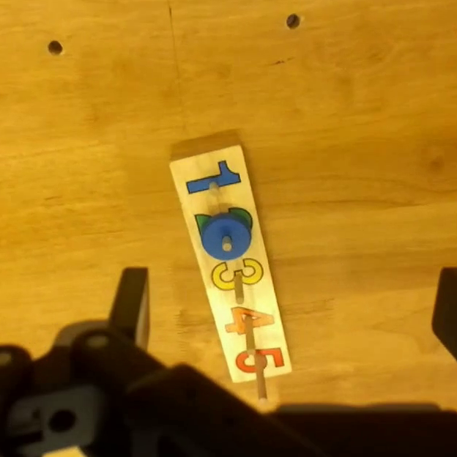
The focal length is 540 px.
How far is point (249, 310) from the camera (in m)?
0.446
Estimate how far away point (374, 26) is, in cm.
35.5
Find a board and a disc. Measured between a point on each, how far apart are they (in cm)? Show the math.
Board: pixel (222, 300), depth ≈ 44.2 cm
Disc: pixel (213, 235), depth ≈ 40.4 cm
Gap across the image ≈ 5.5 cm
Depth gap = 44.2 − 40.4 = 3.8 cm
Distance = √(gap across the image² + depth gap²) = √(5.5² + 3.8²) = 6.7 cm
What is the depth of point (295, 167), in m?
0.397
